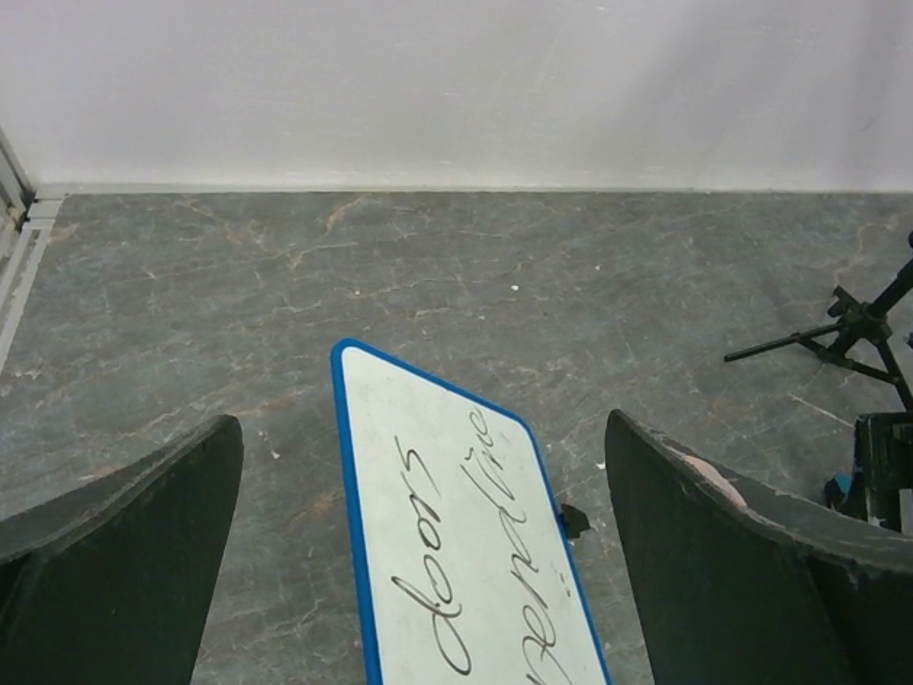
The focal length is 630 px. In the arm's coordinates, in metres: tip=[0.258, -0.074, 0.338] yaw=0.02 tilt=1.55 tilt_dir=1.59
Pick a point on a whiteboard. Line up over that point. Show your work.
Whiteboard: at (457, 523)
Going straight down, the gripper lands at: (394, 628)
Gap right in the picture ≈ 0.037 m
Gap up in the picture ≈ 0.071 m
Picture right, in the arm's axes = (cos(yaw), sin(yaw)) = (cos(0.02), sin(0.02)) = (1.000, 0.020)
Picture up, in the arm's axes = (-sin(yaw), cos(yaw)) = (-0.020, 1.000)
Move = gap right × picture right + gap up × picture up = 0.037 × (1.000, 0.020) + 0.071 × (-0.020, 1.000) = (0.036, 0.072) m
Goal = tip + move = (0.258, -0.074) + (0.036, 0.072) = (0.294, -0.002) m
Distance to move = √(0.036² + 0.072²) = 0.080 m
Already lined up (within 0.02 m)? 0.080 ≥ 0.02, so no
